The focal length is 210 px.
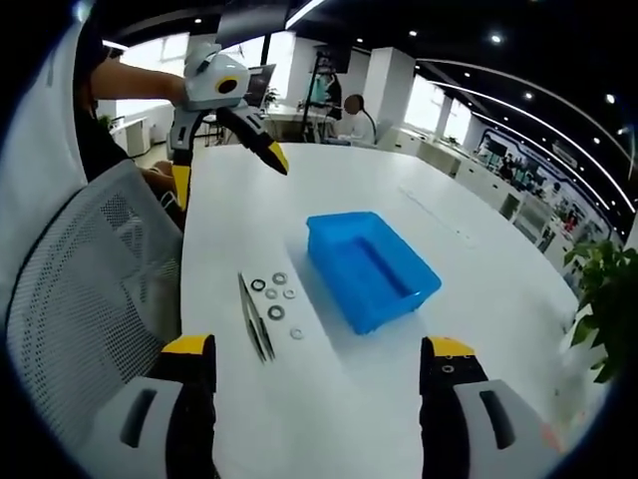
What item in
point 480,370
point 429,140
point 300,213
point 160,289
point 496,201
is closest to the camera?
point 480,370

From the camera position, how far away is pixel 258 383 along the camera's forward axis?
6.29 inches

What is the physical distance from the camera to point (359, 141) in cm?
213.0

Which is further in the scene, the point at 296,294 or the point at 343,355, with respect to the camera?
the point at 296,294

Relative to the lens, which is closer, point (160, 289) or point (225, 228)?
point (160, 289)

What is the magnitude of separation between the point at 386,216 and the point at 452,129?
6377 millimetres

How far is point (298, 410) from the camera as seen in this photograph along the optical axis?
146 mm

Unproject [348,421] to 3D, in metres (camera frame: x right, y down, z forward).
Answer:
(0.026, 0.163, 0.142)

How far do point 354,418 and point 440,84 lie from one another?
254.90 inches

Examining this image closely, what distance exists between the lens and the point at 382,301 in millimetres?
261

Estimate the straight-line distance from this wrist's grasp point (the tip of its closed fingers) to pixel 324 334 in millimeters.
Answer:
97

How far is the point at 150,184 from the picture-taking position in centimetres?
61.1

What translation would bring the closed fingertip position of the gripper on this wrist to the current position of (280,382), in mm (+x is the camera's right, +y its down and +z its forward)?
(-42, 68, 40)

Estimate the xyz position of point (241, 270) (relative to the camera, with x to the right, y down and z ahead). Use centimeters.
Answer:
(-10.4, 3.5, 26.3)

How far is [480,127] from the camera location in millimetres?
4321

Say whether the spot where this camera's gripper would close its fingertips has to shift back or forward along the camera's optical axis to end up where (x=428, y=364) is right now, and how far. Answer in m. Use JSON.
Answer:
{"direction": "back", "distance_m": 0.045}

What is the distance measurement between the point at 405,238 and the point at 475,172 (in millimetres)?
2526

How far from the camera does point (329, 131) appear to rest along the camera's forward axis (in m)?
2.426

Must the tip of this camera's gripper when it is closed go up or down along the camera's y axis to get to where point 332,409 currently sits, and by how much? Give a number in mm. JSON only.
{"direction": "down", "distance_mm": 91}

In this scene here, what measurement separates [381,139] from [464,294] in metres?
2.413

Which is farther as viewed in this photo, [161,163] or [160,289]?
[161,163]

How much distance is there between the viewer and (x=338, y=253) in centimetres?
32.0

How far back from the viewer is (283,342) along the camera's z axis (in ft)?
0.654

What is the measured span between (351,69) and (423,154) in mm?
2706

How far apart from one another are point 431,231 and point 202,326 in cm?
47.2

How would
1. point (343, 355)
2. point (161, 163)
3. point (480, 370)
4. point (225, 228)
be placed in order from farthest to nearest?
point (161, 163) → point (225, 228) → point (343, 355) → point (480, 370)

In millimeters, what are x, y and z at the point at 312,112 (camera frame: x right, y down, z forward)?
(-98, -1606, 2211)
